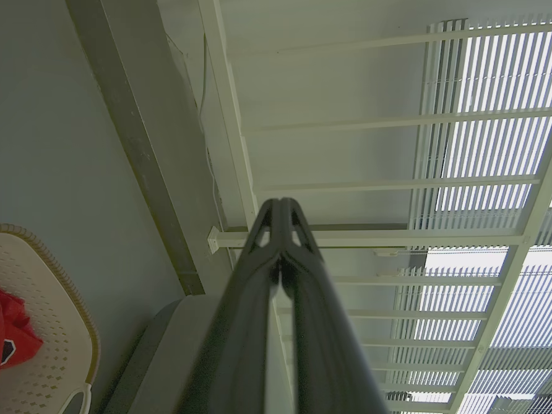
[request] So how far is the point at (x=291, y=142) from the basket seen at (x=58, y=300)? Tell me briefly.
[reply] Just about 71.3 cm.
[request] Between the point at (x=195, y=156) and the basket seen at (x=58, y=300), which is further from where the shot was taken? Answer in a sentence.
[reply] It's the point at (x=195, y=156).
[request] The point at (x=393, y=222) vs the point at (x=103, y=189): is the first one nearer the camera?
[reply] No.
